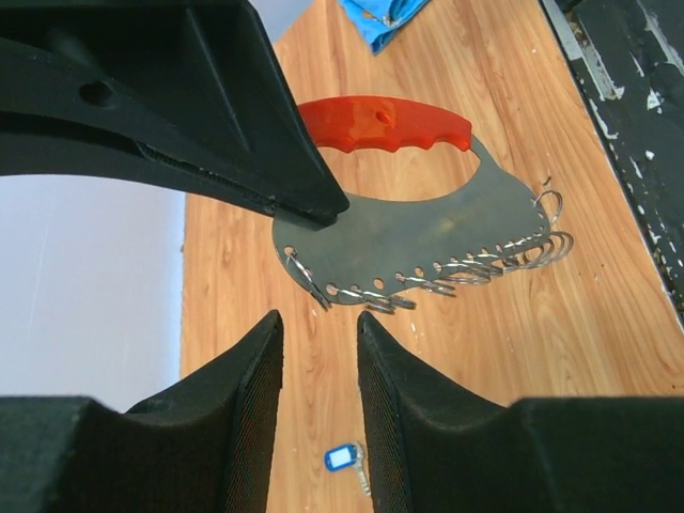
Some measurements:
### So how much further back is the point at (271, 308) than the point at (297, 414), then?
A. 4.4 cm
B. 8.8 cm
B. 8.8 cm

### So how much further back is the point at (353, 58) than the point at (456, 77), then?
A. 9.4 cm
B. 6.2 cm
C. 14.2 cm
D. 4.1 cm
C. 14.2 cm

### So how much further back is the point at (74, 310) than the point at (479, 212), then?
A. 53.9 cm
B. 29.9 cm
A. 53.9 cm

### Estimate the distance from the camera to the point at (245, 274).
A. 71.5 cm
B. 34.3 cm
A. 71.5 cm

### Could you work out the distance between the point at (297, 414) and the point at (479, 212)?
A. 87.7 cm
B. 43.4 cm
B. 43.4 cm

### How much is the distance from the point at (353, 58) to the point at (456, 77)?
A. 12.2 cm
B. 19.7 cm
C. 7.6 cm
B. 19.7 cm

